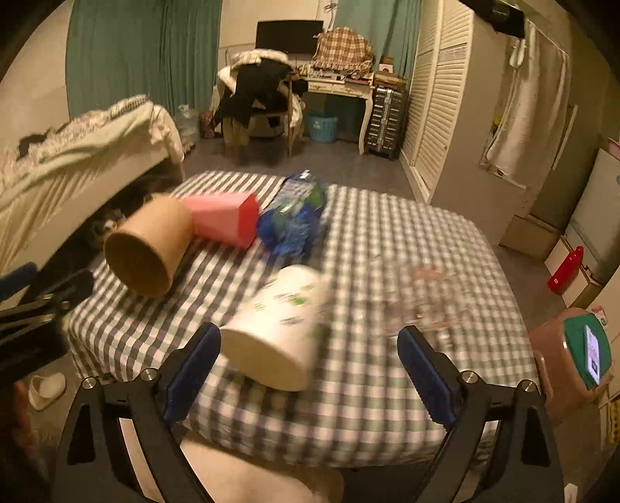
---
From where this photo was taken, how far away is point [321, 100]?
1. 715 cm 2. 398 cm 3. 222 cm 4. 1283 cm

3

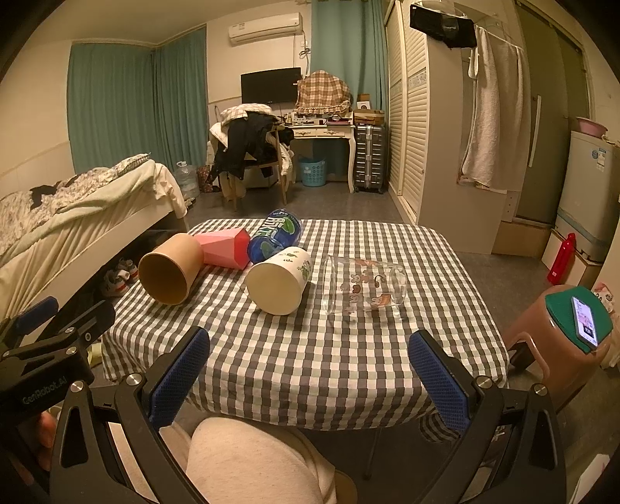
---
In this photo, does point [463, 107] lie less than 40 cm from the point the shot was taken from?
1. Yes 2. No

2

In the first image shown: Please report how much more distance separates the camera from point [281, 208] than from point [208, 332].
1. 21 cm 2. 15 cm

2

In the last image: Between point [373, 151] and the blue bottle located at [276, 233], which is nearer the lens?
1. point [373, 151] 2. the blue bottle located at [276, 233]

2

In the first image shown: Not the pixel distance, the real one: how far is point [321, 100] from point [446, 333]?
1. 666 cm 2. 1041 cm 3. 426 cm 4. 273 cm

4

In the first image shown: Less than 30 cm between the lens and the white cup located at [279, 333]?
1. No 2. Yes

2

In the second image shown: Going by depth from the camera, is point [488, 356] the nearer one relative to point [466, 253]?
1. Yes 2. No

1

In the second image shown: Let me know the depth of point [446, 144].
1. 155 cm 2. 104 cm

2

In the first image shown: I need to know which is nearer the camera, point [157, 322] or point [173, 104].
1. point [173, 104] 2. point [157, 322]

2

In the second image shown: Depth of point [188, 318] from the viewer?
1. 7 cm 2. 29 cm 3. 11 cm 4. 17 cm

2

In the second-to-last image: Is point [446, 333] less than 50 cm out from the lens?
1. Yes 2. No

1

